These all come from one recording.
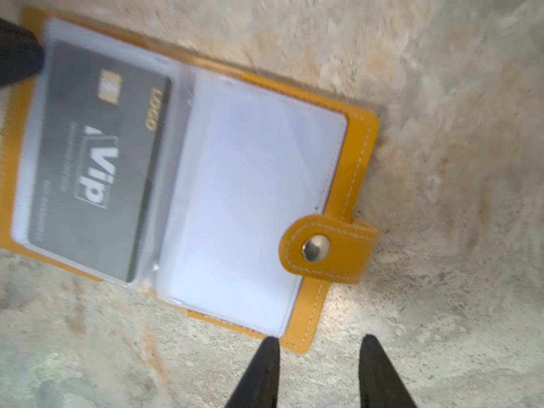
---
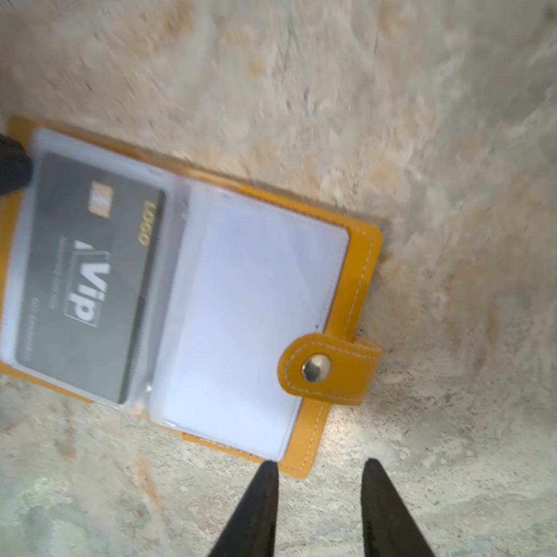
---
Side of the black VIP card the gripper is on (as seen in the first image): right
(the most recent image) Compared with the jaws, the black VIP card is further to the left in the image.
